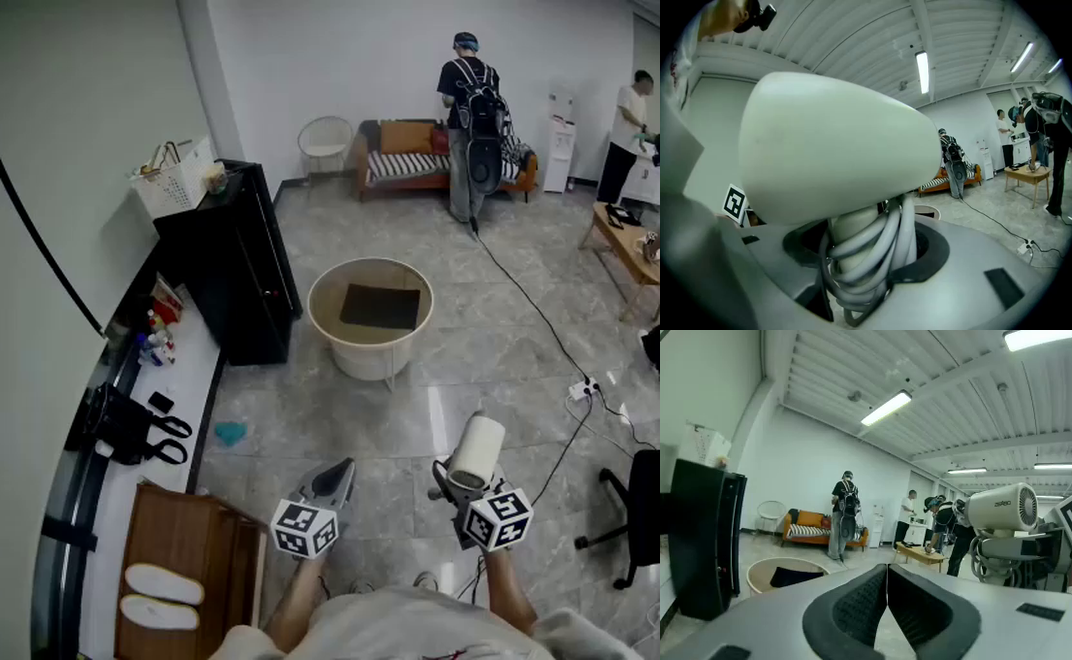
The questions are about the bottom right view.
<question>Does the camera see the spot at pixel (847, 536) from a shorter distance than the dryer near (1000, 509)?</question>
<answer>No.</answer>
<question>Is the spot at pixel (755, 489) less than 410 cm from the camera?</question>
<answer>Yes.</answer>
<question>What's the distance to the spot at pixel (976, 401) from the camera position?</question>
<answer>The spot at pixel (976, 401) sits about 1.624 m away.</answer>
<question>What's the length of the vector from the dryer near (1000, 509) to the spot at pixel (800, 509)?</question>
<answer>Approximately 3.464 m.</answer>
